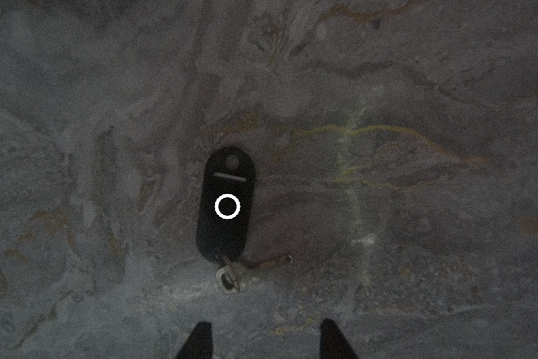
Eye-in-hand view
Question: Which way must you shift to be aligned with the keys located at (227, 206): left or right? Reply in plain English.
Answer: To reach the keys located at (227, 206), the hand has to go left.

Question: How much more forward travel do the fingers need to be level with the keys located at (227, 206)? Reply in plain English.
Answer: The keys located at (227, 206) lies ahead of the gripper tips, along the gripper axis, by 1.6 inches.

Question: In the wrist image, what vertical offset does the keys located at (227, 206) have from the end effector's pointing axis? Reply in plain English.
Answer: On the wrist cam picture, the keys located at (227, 206) is away from where the fingers aim, vertically, by 0.8 inches up.

